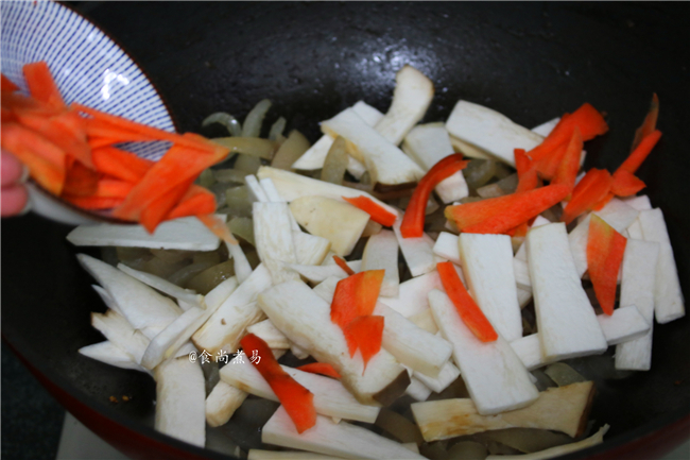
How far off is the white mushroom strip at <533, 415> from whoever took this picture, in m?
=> It's roughly 0.227 metres from the lens.
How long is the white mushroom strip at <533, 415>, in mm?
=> That's around 54 millimetres.
